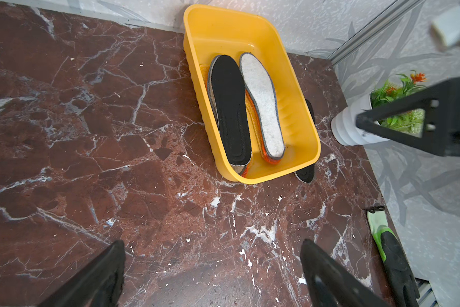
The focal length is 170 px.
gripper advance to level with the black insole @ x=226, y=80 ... 334 mm
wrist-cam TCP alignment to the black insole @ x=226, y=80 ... Right 26 mm, up 44 mm
